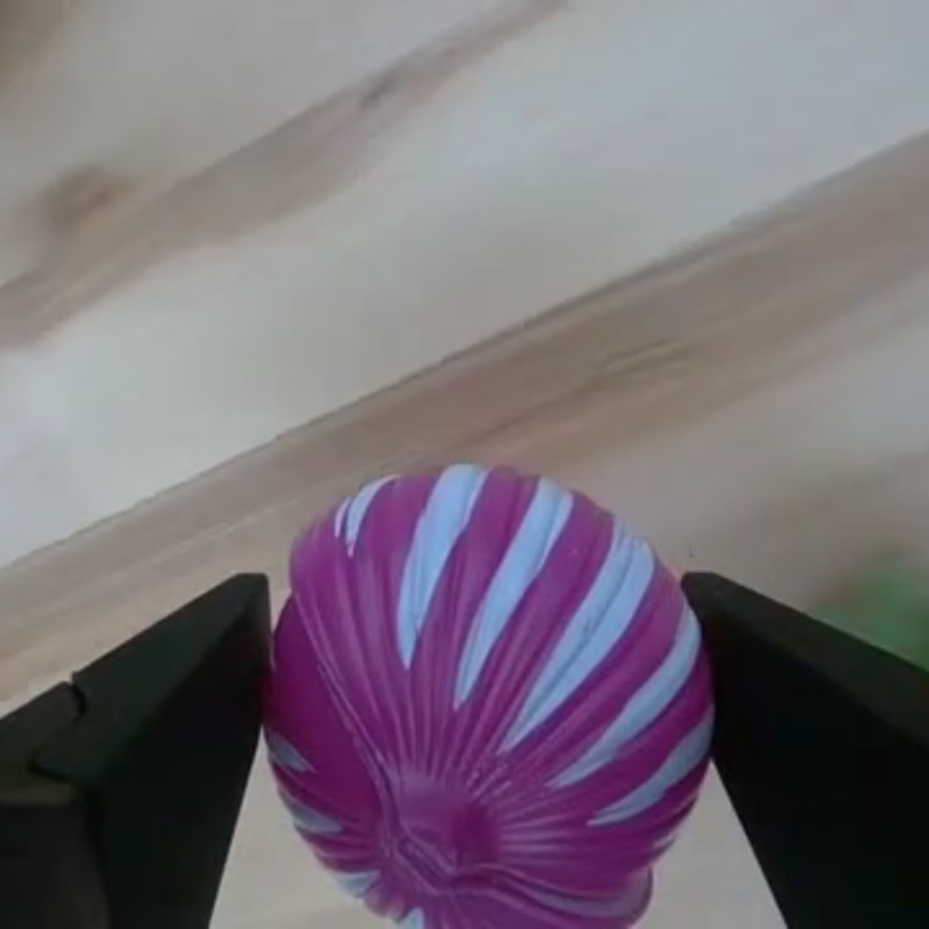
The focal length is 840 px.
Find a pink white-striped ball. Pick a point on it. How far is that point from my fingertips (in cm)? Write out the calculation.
Where the fingertips would meet: at (484, 619), depth ≈ 11.0 cm
Pink white-striped ball: at (489, 692), depth ≈ 8.3 cm
Ahead = object depth − fingertip depth = 8.3 − 11.0 = -2.7 cm
Right of the fingertips ≈ -0.2 cm
Down from the fingertips ≈ 0.3 cm
Straight-line distance = √(ahead² + right² + down²) = √((-2.7)² + (-0.2)² + 0.3²) = 2.7 cm
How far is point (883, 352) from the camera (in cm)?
13.5
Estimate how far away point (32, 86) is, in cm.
14.3
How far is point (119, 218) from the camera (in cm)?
14.6
